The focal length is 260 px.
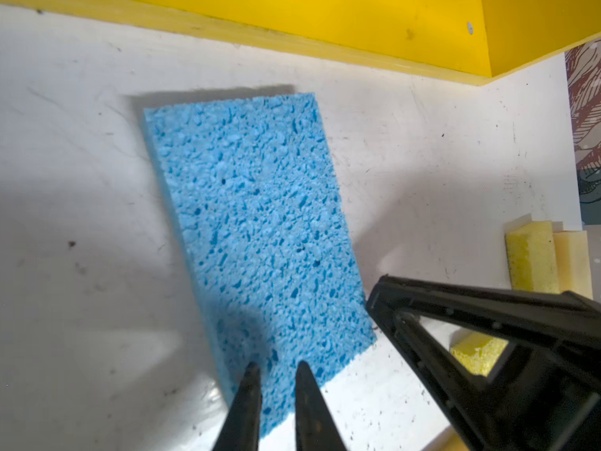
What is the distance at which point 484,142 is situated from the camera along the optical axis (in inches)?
10.32

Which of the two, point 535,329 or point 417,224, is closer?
point 535,329

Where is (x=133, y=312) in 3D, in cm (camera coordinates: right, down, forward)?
(-6.0, 2.9, 9.1)

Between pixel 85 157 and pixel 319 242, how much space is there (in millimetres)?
93

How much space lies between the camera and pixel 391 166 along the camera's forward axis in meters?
0.178

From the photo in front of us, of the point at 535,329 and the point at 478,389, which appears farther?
the point at 478,389

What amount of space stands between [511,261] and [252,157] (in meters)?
0.289

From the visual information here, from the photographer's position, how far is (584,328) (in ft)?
0.322

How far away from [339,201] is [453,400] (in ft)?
0.293

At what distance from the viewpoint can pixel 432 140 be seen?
208 millimetres

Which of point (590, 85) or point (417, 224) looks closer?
point (417, 224)

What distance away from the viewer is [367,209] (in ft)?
0.533

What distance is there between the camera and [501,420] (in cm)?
11.1

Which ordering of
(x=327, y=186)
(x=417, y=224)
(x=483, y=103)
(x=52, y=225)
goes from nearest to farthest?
(x=52, y=225) < (x=327, y=186) < (x=417, y=224) < (x=483, y=103)

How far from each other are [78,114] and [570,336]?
0.574ft

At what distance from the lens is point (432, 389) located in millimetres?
119

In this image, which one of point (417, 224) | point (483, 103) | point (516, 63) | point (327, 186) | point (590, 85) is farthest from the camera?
point (590, 85)

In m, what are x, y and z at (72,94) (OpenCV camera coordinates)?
(-0.076, -0.041, 0.081)

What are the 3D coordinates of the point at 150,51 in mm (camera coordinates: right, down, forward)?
(-57, -62, 95)

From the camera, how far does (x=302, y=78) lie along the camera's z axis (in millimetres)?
138

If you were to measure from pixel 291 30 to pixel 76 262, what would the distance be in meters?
0.124

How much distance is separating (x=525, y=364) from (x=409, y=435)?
0.312ft

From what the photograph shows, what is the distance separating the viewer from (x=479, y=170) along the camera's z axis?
0.829ft
